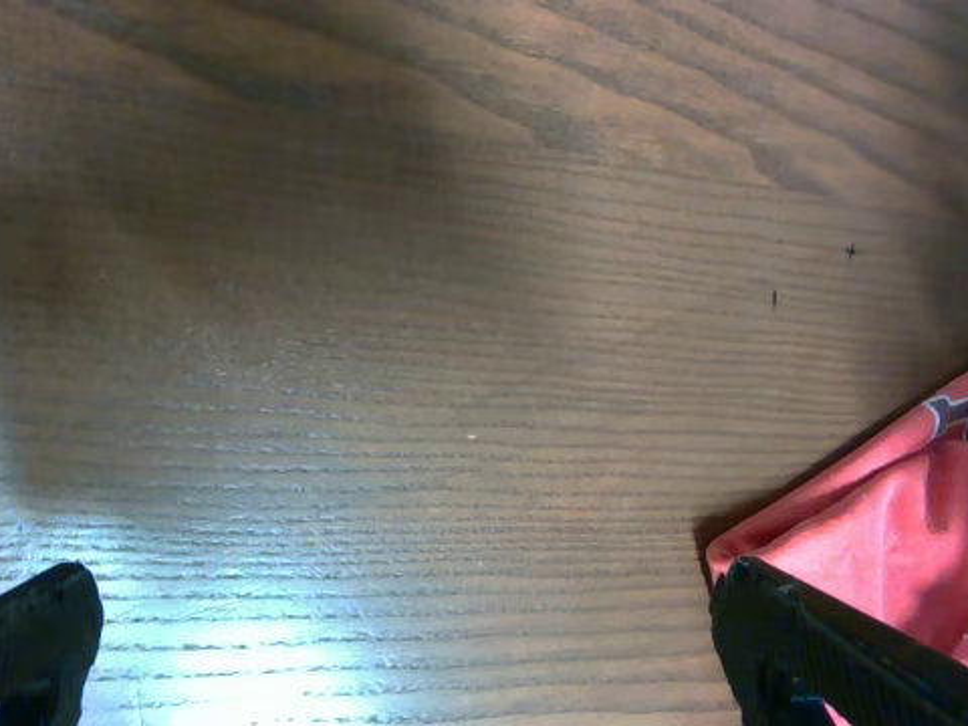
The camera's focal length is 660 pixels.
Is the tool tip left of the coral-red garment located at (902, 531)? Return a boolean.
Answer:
true
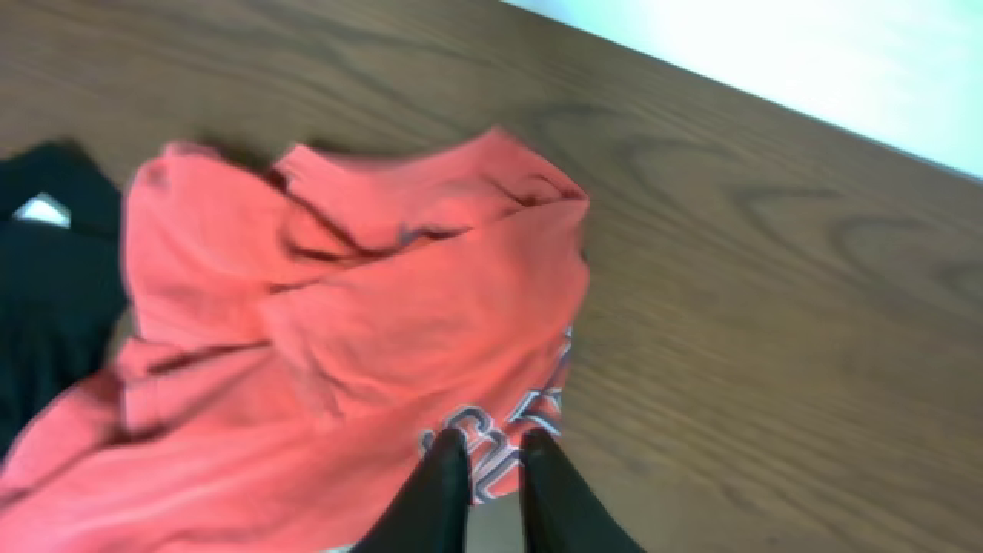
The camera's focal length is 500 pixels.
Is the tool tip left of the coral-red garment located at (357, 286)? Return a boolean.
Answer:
false
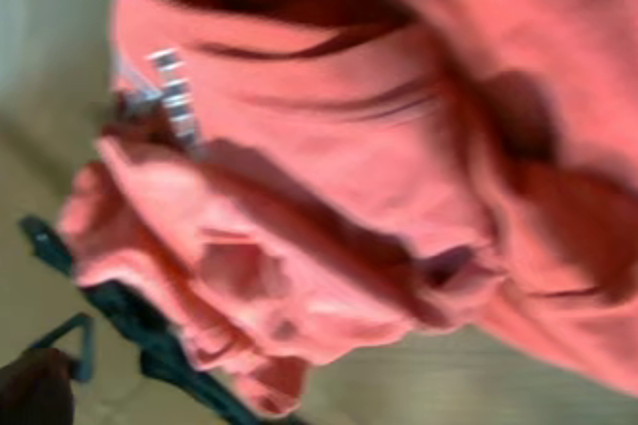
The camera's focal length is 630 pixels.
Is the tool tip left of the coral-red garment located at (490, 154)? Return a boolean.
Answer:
true
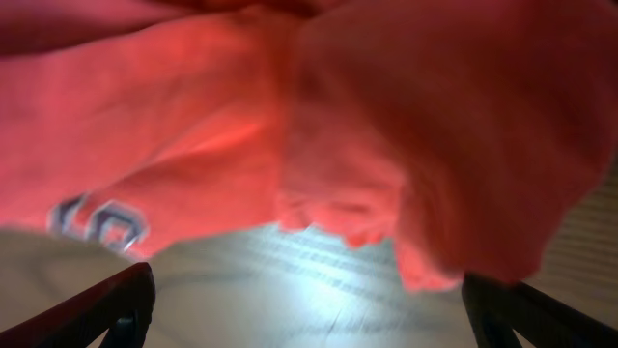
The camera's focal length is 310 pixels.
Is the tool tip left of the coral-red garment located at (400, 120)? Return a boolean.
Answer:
true
